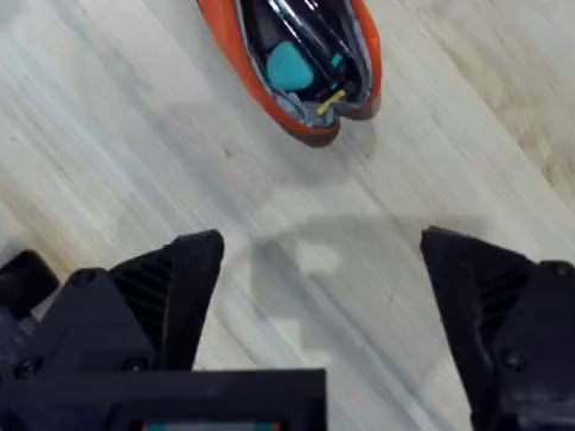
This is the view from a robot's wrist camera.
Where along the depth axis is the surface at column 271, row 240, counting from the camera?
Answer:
16.1 inches.
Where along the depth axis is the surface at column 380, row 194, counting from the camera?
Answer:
15.7 inches.
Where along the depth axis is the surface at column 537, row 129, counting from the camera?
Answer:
15.1 inches.
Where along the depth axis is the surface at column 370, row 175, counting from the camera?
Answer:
15.7 inches.
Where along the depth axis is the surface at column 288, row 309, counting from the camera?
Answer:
16.2 inches.
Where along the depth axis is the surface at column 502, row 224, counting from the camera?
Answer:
15.4 inches.
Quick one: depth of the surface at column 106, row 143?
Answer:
16.3 inches.
